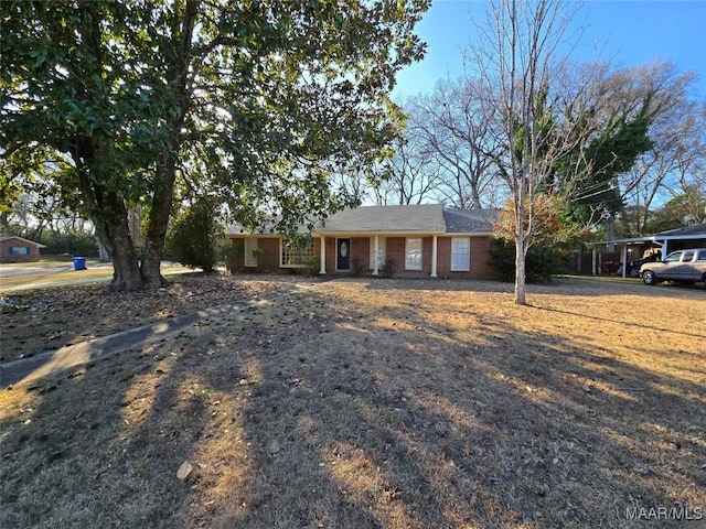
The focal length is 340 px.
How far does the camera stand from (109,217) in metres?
8.89

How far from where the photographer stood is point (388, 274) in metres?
16.5

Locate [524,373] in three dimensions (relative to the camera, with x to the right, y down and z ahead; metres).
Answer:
(2.05, 1.30, 4.00)

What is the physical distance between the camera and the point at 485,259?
1628 cm

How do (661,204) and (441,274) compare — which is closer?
(441,274)

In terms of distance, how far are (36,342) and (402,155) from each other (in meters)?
30.7

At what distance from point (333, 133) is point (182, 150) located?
15.5ft

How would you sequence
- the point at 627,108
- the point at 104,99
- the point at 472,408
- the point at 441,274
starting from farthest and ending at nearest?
the point at 627,108
the point at 441,274
the point at 104,99
the point at 472,408

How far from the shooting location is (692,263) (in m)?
14.2

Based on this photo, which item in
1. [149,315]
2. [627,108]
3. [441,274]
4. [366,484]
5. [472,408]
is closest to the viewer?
[366,484]

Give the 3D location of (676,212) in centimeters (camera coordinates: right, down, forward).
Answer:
(2807, -454, 2906)

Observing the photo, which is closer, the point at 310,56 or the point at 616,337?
the point at 616,337

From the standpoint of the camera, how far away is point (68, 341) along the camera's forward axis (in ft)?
17.9

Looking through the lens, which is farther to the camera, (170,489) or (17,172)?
(17,172)

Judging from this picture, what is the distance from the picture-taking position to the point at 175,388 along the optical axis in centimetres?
358

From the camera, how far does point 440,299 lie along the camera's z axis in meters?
9.44

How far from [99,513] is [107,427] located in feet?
3.45

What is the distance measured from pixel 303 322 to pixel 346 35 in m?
5.79

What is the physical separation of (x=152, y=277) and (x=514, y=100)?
11.2 m

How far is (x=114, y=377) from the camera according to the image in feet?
12.9

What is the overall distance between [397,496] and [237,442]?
133cm

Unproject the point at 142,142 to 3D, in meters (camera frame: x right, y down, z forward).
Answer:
(-2.85, -1.65, 4.55)

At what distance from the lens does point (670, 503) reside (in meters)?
2.10
